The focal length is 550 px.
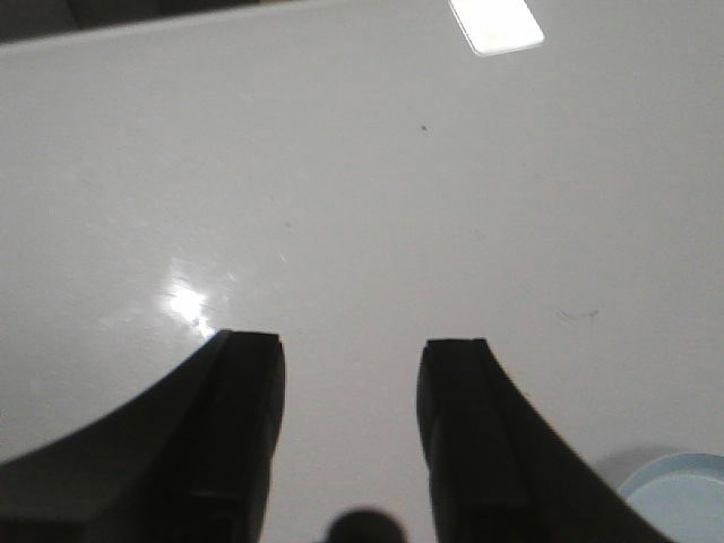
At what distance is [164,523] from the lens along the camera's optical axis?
0.240 feet

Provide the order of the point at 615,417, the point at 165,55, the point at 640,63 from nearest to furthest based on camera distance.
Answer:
1. the point at 615,417
2. the point at 165,55
3. the point at 640,63

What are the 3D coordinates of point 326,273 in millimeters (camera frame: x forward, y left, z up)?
(444, 29, -21)

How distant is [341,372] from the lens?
408 millimetres

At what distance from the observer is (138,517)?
0.067 meters

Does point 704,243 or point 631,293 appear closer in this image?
point 631,293

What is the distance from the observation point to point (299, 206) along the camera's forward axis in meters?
0.469

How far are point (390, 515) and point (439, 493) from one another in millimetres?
314

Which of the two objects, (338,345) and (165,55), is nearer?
(338,345)

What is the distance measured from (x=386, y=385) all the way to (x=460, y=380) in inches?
12.48

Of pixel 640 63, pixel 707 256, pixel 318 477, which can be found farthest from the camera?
pixel 640 63

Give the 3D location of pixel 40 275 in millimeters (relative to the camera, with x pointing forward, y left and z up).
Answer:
(420, 242, -22)

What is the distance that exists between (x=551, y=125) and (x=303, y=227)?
26.4cm

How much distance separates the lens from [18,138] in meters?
0.472

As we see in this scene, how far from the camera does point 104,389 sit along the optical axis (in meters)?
0.388

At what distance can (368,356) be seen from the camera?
16.35 inches

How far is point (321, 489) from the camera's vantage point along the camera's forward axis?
371 mm

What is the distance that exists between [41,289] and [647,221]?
1.644 ft

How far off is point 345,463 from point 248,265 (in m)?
0.166

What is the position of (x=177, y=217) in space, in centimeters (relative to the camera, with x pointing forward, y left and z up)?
(45.3, 15.1, 2.3)

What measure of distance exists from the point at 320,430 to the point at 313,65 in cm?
34.2

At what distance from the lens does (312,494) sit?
37.0cm
